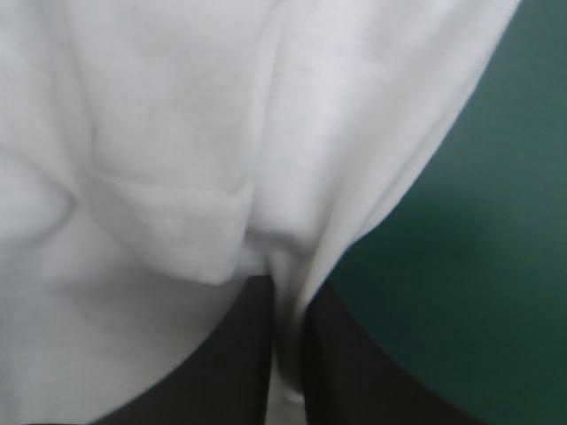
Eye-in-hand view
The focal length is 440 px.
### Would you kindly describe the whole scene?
This is a blurry close-up of white, fabric-like material filling the left and upper middle of the view. A dark green surface shows on the right, and dark shapes, possibly the gripper's tips, come in from the bottom edge.

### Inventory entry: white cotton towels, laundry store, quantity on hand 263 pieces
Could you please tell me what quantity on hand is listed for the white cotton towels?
The listed quantity on hand is 263 pieces.

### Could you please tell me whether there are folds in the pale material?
Yes, the pale material has visible folds in it.

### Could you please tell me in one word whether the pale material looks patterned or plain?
Plain

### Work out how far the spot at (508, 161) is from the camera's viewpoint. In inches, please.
4.0 inches

